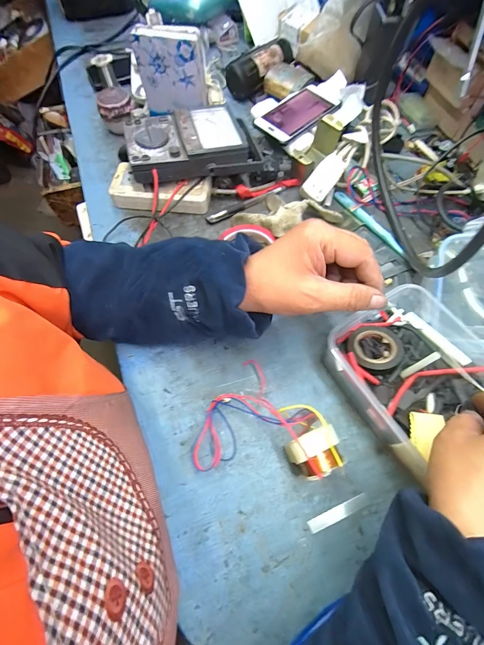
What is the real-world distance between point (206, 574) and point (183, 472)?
0.09 metres

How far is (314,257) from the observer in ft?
0.79

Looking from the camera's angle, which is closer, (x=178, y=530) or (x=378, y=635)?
(x=378, y=635)

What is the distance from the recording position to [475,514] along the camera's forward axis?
185mm

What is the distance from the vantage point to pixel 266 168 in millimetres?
456

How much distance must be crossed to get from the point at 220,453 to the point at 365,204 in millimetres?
415

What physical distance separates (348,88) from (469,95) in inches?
7.15

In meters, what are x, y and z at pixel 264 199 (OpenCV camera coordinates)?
(0.036, -0.196, 0.473)

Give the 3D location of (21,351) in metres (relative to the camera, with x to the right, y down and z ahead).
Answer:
(-0.145, 0.019, 0.194)

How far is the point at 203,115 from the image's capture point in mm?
454

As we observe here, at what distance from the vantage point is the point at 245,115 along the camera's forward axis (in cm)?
60.7

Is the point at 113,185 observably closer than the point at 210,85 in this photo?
Yes

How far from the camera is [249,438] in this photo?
32.5 centimetres

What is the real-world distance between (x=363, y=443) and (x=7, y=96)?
157.4cm

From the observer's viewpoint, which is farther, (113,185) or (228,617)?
(113,185)

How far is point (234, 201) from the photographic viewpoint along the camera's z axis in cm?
47.5

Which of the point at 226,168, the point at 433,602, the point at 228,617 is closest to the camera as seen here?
the point at 433,602

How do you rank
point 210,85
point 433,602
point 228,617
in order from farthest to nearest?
point 210,85 > point 228,617 > point 433,602

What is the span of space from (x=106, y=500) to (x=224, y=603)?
16.9cm

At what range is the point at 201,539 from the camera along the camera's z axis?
0.29 metres

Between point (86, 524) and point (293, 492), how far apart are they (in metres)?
0.20

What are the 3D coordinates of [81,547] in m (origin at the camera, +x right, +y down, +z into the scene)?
(-0.085, 0.119, 0.156)

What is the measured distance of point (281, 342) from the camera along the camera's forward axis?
0.37 meters
